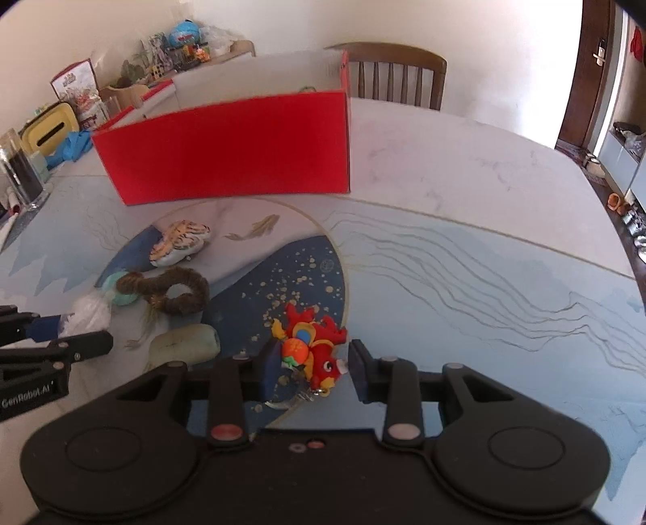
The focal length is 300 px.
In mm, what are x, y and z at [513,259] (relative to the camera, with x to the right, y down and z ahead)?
(173, -14, 223)

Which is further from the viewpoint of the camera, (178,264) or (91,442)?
(178,264)

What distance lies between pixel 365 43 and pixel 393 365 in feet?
3.66

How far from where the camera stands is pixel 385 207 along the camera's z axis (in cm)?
27.3

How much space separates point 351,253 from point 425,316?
7.9 centimetres

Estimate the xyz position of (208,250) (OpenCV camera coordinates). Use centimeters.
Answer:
(-9.7, -2.2, 25.6)

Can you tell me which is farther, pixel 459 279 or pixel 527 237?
pixel 527 237

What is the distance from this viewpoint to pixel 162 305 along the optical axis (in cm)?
20.2

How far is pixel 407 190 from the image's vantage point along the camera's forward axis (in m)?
0.29

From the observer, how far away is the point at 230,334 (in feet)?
0.66

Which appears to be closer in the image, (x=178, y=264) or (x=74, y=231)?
(x=178, y=264)

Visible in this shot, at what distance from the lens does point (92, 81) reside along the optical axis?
0.52m

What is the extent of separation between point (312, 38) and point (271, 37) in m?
0.18

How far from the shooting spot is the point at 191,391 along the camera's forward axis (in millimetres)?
84

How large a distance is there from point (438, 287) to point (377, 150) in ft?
0.69

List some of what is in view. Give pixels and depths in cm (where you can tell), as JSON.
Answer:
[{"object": "glass", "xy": [20, 173]}, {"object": "yellow tissue box", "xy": [48, 129]}, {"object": "wooden chair", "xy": [403, 56], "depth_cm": 80.4}, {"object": "red fish keychain toy", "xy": [313, 347], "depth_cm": 14.4}]

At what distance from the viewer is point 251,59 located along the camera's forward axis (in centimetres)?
34.6

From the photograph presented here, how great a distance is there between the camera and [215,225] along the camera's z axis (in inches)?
10.91
